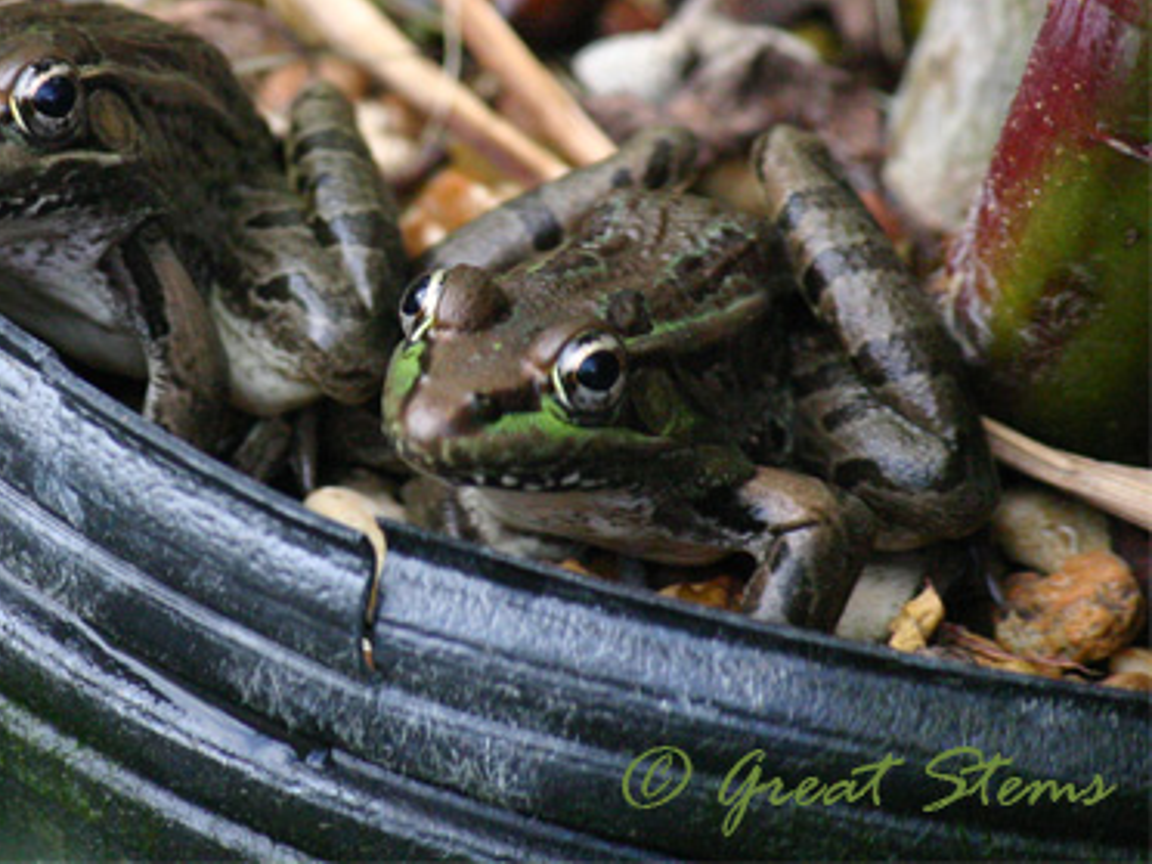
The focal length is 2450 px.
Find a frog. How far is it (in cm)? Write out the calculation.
Pixel: (692, 376)
Edge pixels: (401, 314), (983, 438)
Span in the image = √((983 − 401)² + (438 − 314)²) = 595 px
True span ≈ 5.8 cm
Distance = focal length × true span / span in the image = 2450 × 5.8 / 595 = 23.9 cm
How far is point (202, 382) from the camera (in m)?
0.247
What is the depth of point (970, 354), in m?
0.248
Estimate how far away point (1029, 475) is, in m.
0.247
